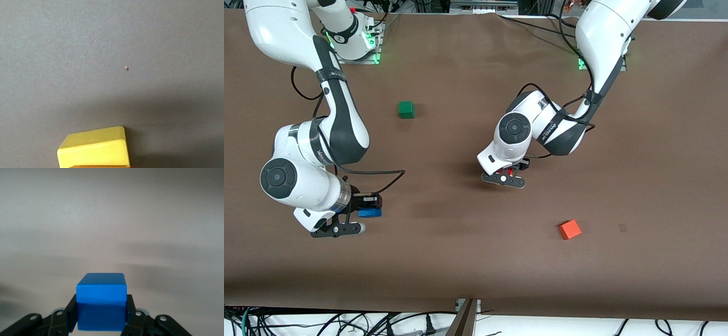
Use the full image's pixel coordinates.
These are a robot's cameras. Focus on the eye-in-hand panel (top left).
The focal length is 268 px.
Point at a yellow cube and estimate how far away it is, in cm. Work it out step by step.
Position in the image: (93, 149)
Edge pixels: (57, 155), (127, 145)
Apparent size = sqrt((127 - 57)**2 + (155 - 145)**2) = 71 px
True size ~ 5.0 cm
Depth = focal length * true size / apparent size = 268 * 5.0 / 71 = 18.9 cm
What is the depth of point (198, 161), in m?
0.238
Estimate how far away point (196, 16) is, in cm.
21.0
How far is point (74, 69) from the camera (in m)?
0.219
